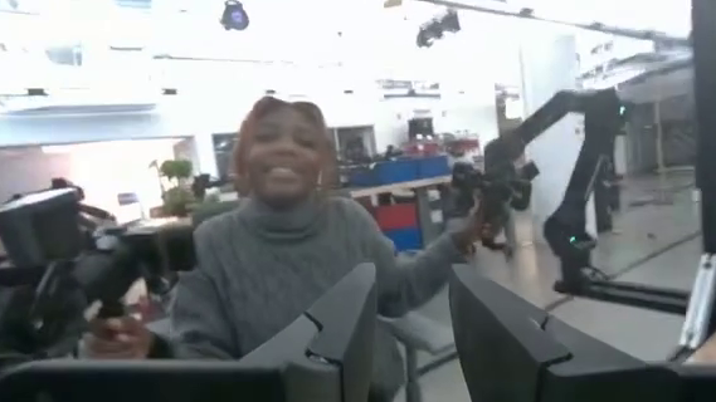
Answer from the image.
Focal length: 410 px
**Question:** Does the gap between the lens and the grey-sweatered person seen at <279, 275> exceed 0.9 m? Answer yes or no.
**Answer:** No.

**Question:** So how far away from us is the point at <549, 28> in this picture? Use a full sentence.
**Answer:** The distance from the camera to the point at <549, 28> is 4.20 m.

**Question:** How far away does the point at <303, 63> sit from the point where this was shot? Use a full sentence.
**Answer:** The point at <303, 63> has a depth from the camera of 4.53 m.

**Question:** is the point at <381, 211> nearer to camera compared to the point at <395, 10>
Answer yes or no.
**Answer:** Yes.

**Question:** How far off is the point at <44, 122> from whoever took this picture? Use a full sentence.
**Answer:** The point at <44, 122> is at a depth of 4.09 m.

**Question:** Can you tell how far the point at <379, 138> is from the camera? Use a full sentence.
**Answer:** The image puts the point at <379, 138> at a depth of 4.58 m.

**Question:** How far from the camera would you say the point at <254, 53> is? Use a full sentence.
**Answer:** In this image, the depth of the point at <254, 53> is roughly 4.42 m.

